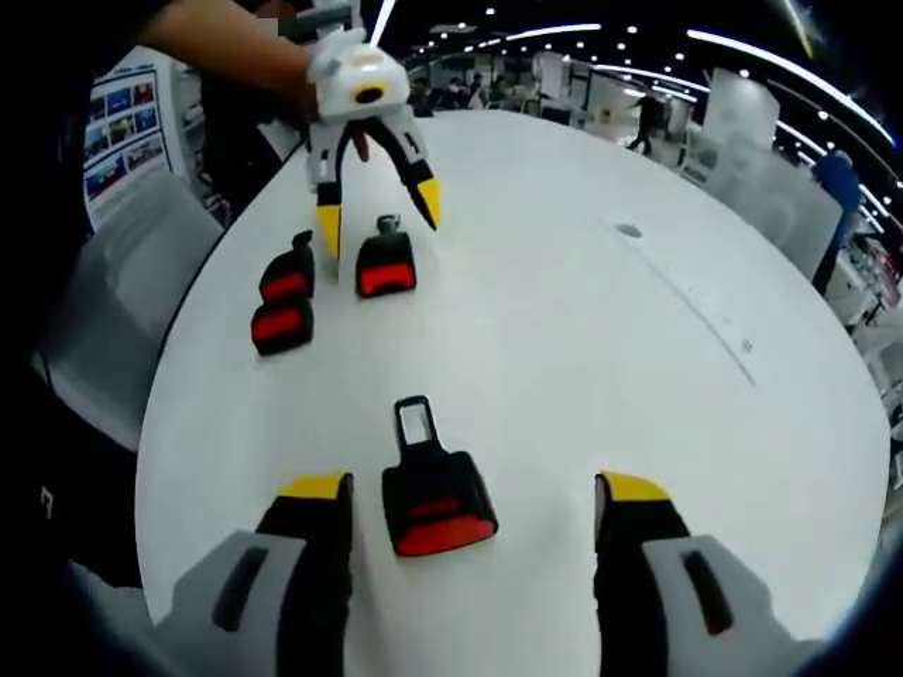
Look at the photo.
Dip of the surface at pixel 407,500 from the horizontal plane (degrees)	9
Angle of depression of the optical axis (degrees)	49
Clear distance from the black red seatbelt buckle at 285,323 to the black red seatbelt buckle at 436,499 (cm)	8.8
